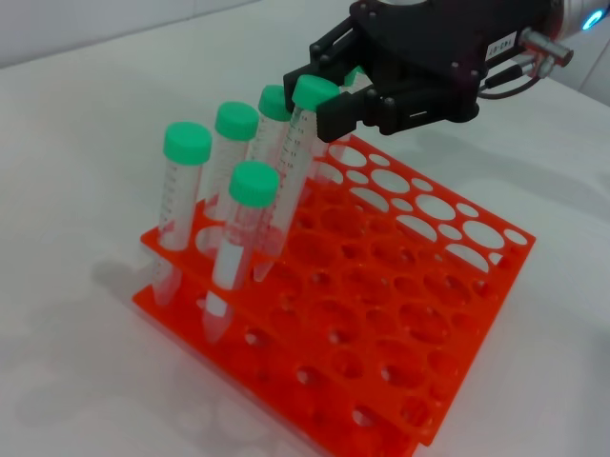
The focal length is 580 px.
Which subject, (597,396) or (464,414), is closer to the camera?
(464,414)

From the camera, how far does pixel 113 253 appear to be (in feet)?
1.135

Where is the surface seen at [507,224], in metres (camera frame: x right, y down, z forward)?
(0.143, -0.005, 0.401)

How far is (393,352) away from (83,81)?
349 millimetres

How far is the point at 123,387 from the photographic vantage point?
28.2cm

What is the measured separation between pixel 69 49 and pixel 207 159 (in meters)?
0.334

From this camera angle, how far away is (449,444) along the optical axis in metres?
0.310

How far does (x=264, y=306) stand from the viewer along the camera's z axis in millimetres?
274

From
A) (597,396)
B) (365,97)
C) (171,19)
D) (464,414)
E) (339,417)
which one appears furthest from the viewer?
(171,19)

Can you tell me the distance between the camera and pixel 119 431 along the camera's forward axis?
0.265m

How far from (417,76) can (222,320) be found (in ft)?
0.489

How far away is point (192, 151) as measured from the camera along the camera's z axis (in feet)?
0.814

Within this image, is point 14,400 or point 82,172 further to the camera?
point 82,172

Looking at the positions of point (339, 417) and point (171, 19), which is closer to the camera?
point (339, 417)

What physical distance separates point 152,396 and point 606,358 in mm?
301

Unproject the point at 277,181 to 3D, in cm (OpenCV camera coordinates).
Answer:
(-0.9, -2.1, 24.3)

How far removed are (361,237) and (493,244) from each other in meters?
0.157

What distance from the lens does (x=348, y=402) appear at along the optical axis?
0.984 ft

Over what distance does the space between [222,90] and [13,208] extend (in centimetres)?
24.0

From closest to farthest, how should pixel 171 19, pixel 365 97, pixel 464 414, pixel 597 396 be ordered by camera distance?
pixel 365 97 → pixel 464 414 → pixel 597 396 → pixel 171 19

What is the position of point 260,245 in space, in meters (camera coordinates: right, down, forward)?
(-0.020, 0.007, 0.300)

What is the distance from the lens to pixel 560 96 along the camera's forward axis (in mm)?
788

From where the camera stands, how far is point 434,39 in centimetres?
26.7
